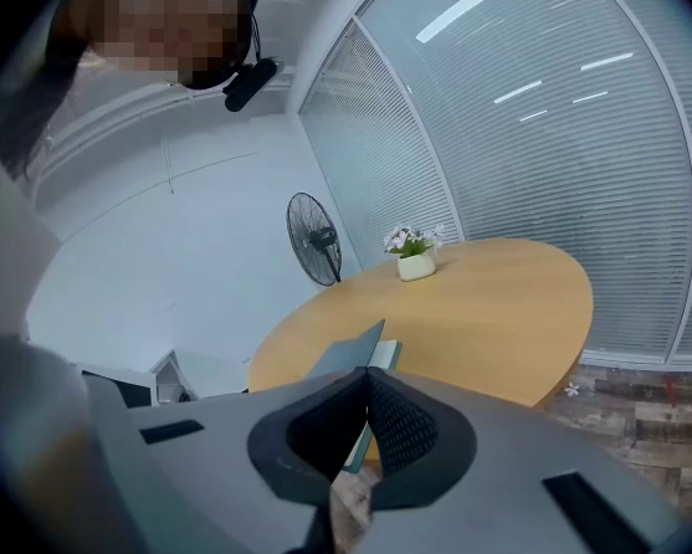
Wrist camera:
### please estimate depth for pixel column 273, row 302
I need it in inches. Leave out the unit.
67

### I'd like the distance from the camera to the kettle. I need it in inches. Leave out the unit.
Not in the image

### Give a pixel on the pale pages, and its distance along the optical axis in inches.
column 391, row 353, 11 inches

